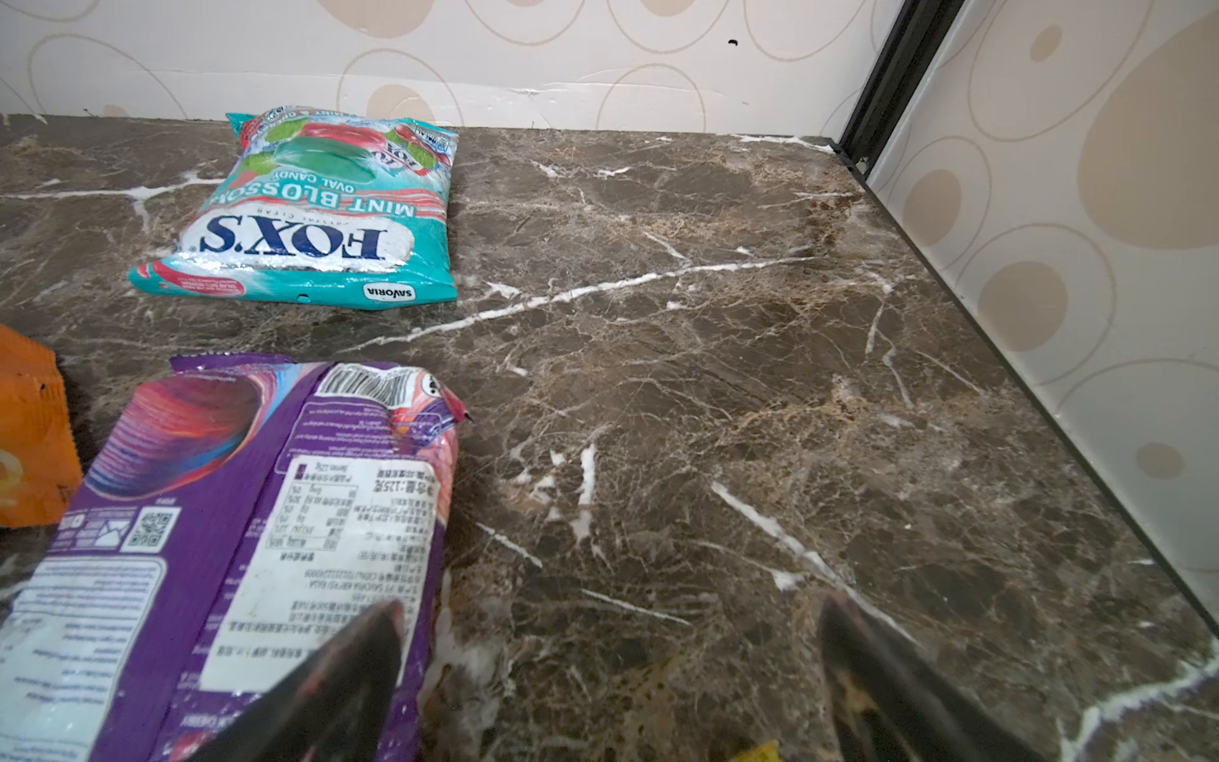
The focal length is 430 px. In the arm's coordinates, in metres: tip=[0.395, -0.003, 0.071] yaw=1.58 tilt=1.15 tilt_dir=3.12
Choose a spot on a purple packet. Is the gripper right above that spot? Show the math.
Purple packet: pixel (251, 528)
Spot straight below the gripper: (594, 662)
Gap right in the image ≈ -0.104 m
Gap up in the image ≈ 0.028 m
Image right, in the arm's axes = (cos(yaw), sin(yaw)) = (cos(1.58), sin(1.58)) = (-0.009, 1.000)
Image up, in the arm's axes = (-sin(yaw), cos(yaw)) = (-1.000, -0.009)
Move = gap right × image right + gap up × image up = -0.104 × (-0.009, 1.000) + 0.028 × (-1.000, -0.009) = (-0.027, -0.104) m
New position = tip + move = (0.395, -0.003) + (-0.027, -0.104) = (0.368, -0.107) m
Distance to move = √((-0.027)² + (-0.104)²) = 0.107 m
Lined up (within 0.02 m)? 0.107 ≥ 0.02, so no
